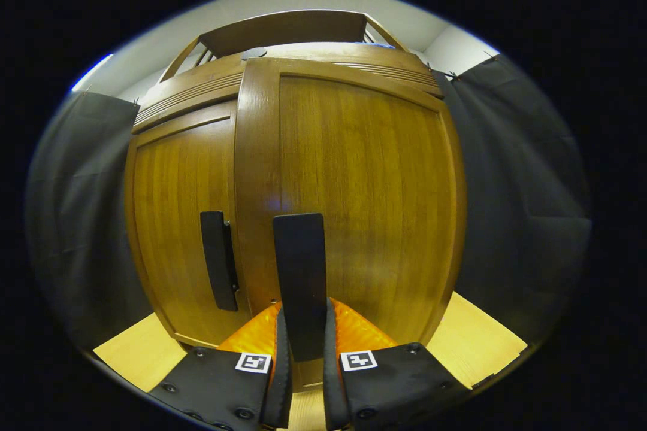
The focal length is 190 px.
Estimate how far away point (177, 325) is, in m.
0.284
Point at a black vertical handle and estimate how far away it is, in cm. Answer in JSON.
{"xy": [299, 281], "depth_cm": 12.3}
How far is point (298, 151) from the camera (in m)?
0.167
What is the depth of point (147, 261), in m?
0.259
